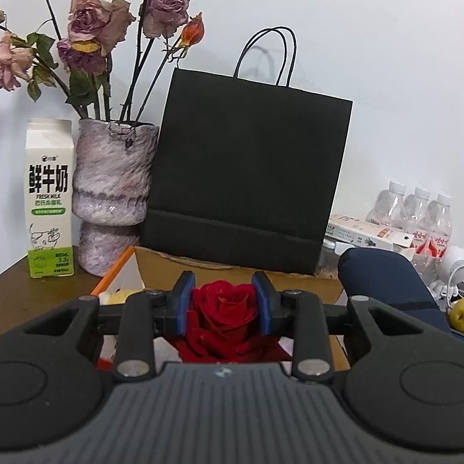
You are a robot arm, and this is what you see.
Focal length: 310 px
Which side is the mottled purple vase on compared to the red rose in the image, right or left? left
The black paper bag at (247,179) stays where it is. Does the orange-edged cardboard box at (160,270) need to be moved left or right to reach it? right
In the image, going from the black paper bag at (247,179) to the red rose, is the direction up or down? down
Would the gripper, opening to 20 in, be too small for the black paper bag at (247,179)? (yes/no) no
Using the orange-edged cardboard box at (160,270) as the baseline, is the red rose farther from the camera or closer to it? closer
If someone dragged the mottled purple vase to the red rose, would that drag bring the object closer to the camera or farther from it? closer
